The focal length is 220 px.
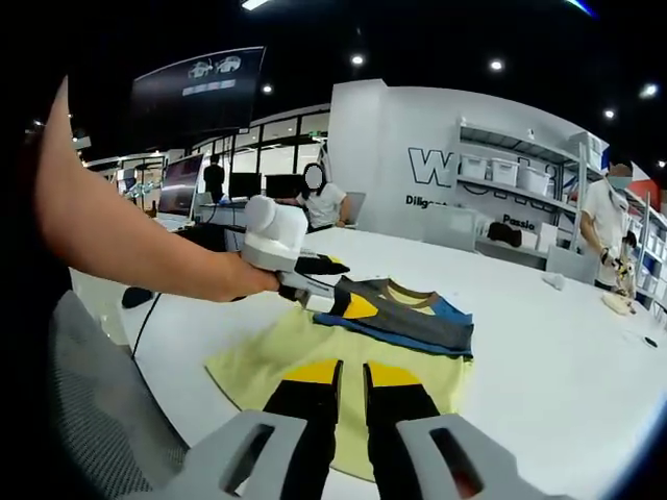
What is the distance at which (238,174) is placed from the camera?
8.046 feet

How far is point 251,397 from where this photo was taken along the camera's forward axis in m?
0.216

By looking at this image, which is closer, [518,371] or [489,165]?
[518,371]

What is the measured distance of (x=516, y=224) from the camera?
6.829 ft

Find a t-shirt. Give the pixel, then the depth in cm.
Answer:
(261,359), 28.2 cm

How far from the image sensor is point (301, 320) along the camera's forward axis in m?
0.386

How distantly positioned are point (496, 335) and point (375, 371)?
41.2 centimetres

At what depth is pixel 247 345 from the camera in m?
0.306

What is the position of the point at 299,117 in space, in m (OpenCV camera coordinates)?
(-0.856, -2.640, 3.343)

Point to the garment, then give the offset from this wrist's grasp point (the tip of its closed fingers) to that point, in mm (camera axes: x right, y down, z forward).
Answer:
(412,318), offset (121, 59, 289)

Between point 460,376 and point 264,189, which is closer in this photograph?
point 460,376

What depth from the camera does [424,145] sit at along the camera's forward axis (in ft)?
7.684

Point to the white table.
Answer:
(563,354)

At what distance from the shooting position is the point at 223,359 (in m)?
0.266

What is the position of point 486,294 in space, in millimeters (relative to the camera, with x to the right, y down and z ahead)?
(414, 99, 553)

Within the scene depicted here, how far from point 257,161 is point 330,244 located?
3990mm

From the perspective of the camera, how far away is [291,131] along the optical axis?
3.486m

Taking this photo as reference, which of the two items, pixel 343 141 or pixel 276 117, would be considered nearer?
pixel 343 141

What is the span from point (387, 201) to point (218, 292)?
8.993ft

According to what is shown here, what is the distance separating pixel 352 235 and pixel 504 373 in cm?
93.8
